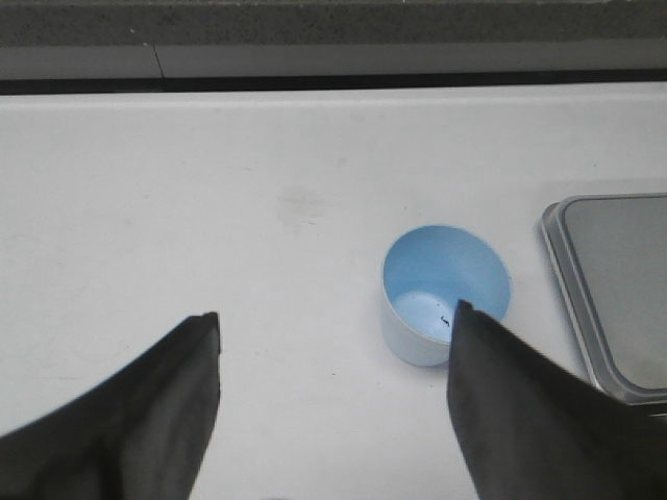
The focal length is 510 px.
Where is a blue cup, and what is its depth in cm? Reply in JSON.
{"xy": [439, 266], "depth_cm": 35.1}
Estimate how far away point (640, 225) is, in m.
0.37
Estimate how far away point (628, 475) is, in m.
0.06
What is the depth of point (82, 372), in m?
0.34
